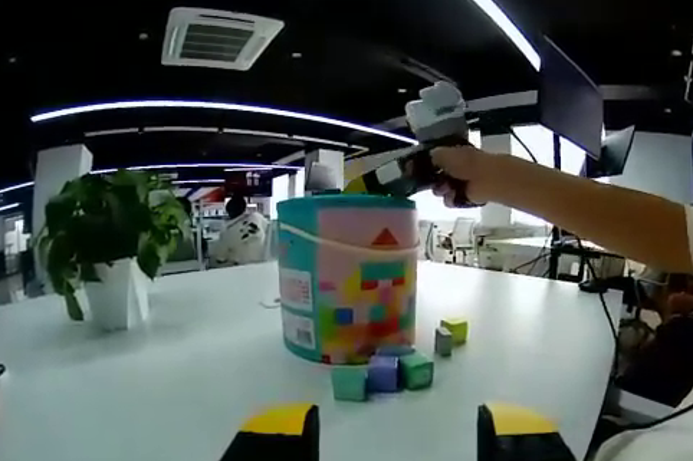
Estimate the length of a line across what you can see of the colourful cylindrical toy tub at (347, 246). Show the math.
Real size ≈ 17.0 cm
Edges: (279, 279), (414, 279)
Size in pixels = 414 - 279 = 135 px
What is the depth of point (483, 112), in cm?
461.1
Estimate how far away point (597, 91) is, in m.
0.965
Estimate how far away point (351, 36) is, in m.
2.407
